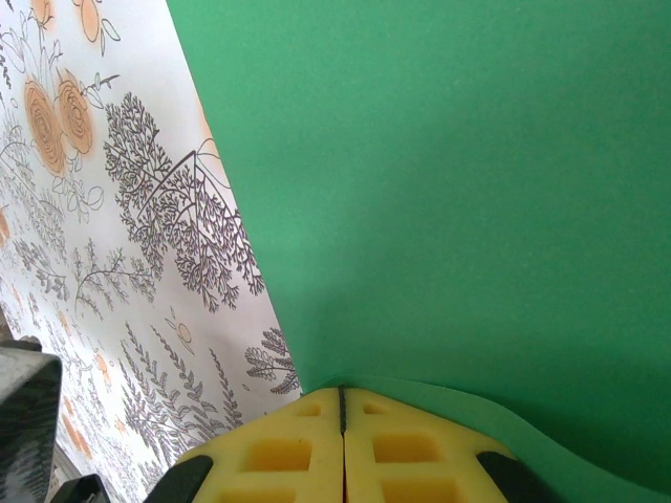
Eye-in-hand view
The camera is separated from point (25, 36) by 6.3 inches.
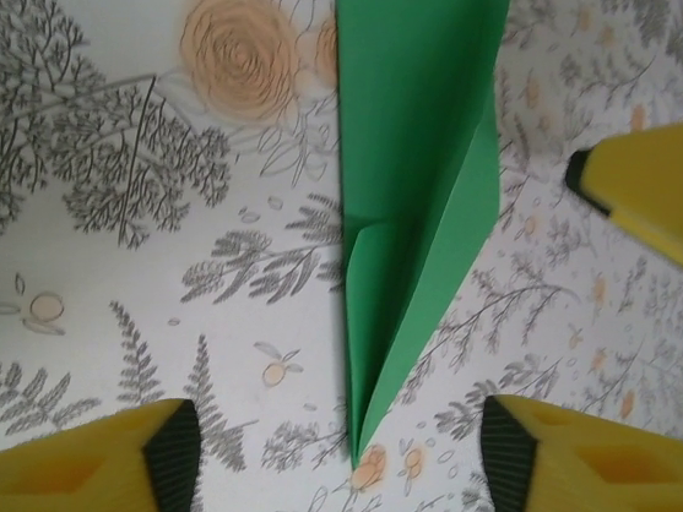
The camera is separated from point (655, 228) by 4.7 inches.
